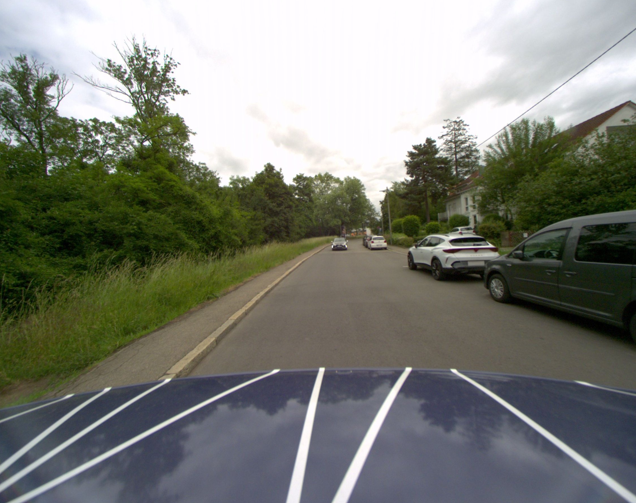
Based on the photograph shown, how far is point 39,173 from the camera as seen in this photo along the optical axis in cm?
1167

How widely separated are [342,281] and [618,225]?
657 centimetres

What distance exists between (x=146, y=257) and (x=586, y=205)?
1656cm

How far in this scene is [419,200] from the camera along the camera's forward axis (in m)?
42.5

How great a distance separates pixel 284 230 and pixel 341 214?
4198cm

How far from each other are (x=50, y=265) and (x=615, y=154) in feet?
61.7

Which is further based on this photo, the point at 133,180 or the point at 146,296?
the point at 133,180

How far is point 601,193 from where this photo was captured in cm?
919

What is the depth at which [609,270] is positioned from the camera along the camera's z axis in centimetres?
334

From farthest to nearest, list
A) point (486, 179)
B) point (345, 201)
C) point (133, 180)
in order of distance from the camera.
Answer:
point (345, 201), point (486, 179), point (133, 180)

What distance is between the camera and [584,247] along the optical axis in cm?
367

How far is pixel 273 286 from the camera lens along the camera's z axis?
28.4 feet

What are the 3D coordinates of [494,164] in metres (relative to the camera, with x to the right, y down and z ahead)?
(16.73, -8.23, 23.57)

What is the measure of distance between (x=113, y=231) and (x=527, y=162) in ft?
92.0

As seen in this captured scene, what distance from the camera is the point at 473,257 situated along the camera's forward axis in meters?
7.35

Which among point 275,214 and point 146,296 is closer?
point 146,296

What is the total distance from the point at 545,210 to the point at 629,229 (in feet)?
30.4

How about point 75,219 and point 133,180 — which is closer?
point 75,219

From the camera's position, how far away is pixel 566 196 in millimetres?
9455

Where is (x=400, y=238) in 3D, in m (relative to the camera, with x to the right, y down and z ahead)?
(8.79, -1.39, 27.24)

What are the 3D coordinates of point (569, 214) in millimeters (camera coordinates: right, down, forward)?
(9431, -1377, 9370)

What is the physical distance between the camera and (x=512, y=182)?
886 inches

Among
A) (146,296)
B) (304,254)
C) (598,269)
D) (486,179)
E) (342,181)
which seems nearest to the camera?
(598,269)
